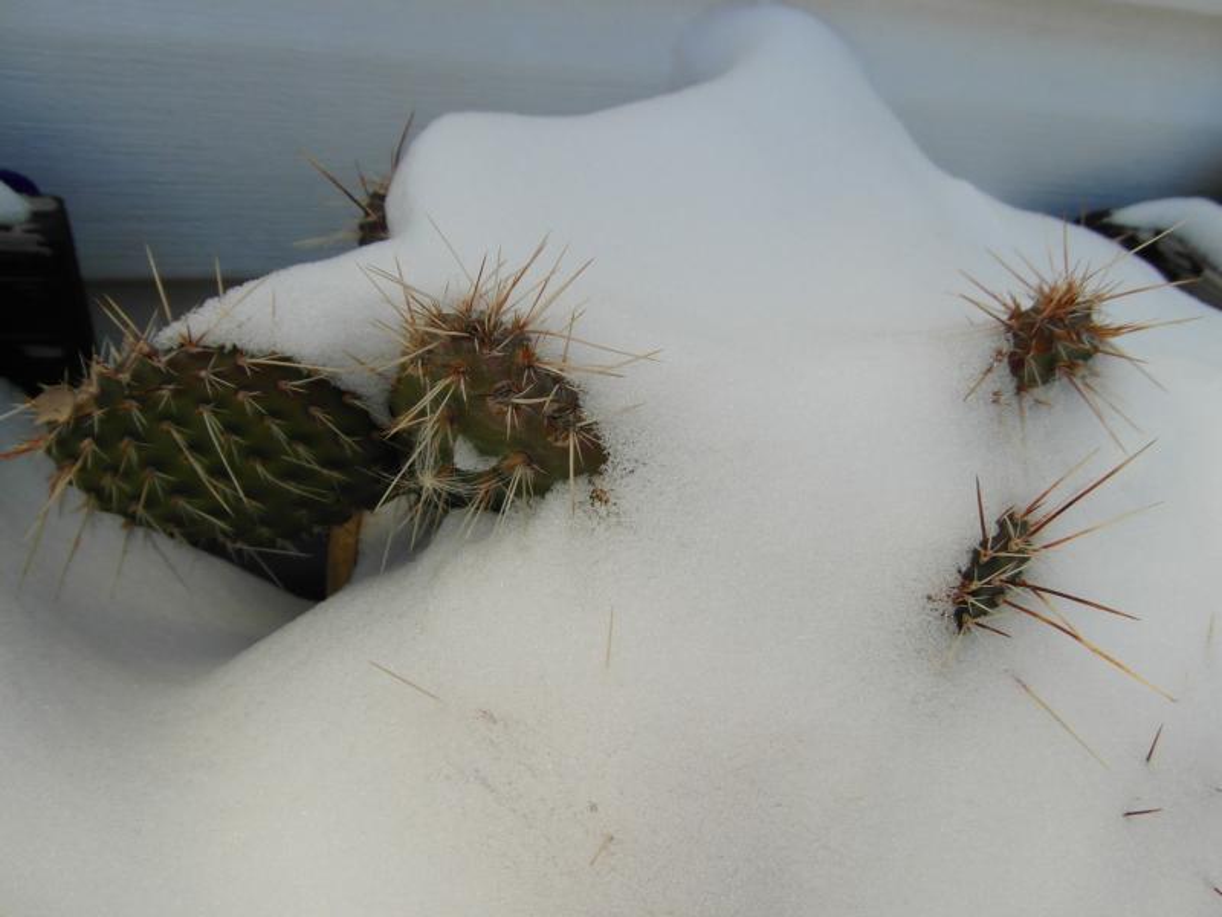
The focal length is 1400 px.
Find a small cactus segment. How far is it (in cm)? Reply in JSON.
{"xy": [216, 445], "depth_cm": 39.6}
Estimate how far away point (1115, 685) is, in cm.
39.6
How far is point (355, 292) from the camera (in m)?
0.410
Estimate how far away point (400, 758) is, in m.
0.379
